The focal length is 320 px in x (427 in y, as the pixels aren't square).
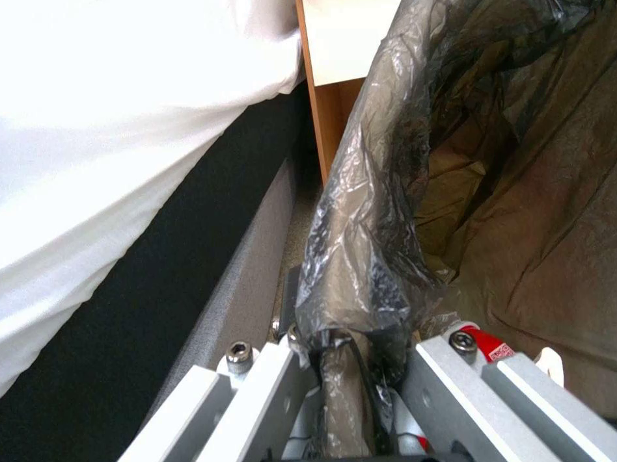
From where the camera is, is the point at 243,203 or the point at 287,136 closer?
the point at 243,203

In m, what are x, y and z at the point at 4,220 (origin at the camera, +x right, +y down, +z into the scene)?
(-0.178, -0.005, 0.181)

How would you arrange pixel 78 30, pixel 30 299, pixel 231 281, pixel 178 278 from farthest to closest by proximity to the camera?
pixel 231 281 > pixel 178 278 > pixel 78 30 > pixel 30 299

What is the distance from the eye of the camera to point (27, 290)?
186mm

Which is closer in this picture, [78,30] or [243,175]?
[78,30]

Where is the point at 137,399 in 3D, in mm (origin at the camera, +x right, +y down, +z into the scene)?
(-152, 112, 275)

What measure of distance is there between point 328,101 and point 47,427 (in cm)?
69.8

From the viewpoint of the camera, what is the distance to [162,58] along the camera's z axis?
0.981ft

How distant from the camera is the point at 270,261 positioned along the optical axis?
520 millimetres

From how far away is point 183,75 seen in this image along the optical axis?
322mm

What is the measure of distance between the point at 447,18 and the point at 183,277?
29.9 centimetres

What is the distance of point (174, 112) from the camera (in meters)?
0.309

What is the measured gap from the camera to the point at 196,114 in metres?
0.338

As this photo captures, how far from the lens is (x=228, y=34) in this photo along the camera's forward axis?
16.05 inches

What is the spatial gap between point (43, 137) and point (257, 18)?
36.0 centimetres

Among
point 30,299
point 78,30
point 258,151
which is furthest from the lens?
point 258,151

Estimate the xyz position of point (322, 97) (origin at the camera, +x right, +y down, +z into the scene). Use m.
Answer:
(0.031, -0.229, 0.721)

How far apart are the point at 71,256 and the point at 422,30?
23.6cm

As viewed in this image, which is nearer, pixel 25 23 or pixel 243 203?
pixel 25 23

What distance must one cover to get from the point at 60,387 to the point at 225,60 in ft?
1.014

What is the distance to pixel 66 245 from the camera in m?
0.210

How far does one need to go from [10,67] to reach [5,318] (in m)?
0.112

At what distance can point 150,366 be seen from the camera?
0.290 metres
